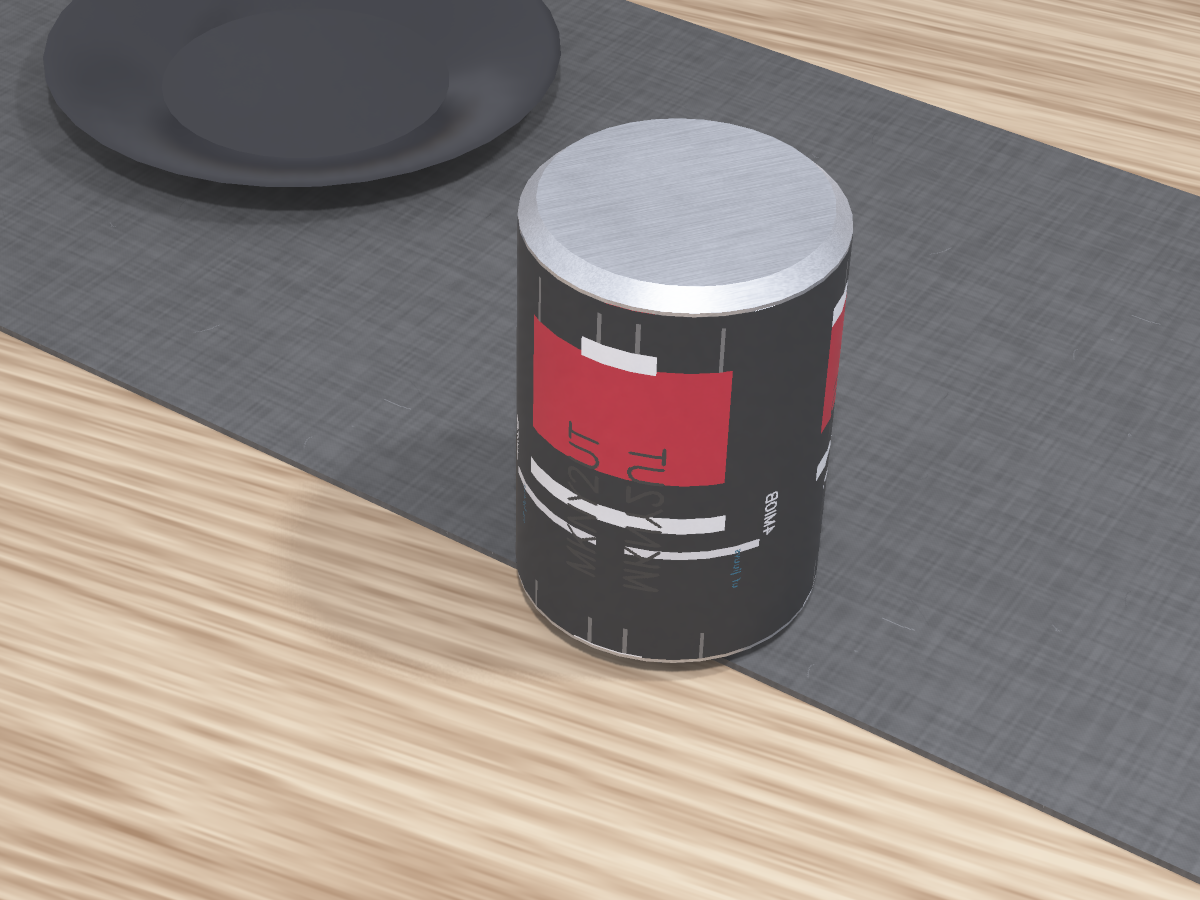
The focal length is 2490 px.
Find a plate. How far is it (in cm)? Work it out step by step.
Position in the image: (299, 82)
Endpoints: (52, 93), (544, 93)
Apparent size = 544 - 52 = 492 px
True size: about 14.8 cm
Distance from the camera = focal length * true size / apparent size = 2490 * 14.8 / 492 = 74.9 cm
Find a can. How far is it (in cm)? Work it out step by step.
Position in the image: (676, 385)
Endpoints: (682, 661), (685, 119)
Apparent size = sqrt((685 - 682)^2 + (661 - 119)^2) = 542 px
True size: about 12.6 cm
Distance from the camera = focal length * true size / apparent size = 2490 * 12.6 / 542 = 57.9 cm
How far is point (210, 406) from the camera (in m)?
0.663
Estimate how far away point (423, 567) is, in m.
0.619
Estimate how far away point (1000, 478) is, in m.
0.648
